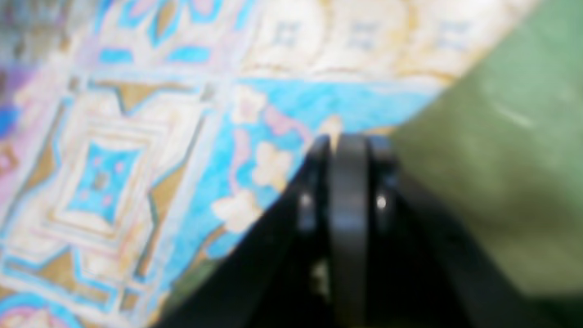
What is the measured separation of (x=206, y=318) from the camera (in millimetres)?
64

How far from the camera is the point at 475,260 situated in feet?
0.231

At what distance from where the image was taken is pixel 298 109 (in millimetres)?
159

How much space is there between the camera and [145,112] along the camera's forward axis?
19.3 cm

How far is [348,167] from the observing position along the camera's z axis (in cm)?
9.7

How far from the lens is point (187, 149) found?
17.8 cm

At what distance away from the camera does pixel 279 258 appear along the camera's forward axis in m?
0.076

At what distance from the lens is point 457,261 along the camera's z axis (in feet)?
0.232

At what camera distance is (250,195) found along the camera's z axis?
0.523 ft
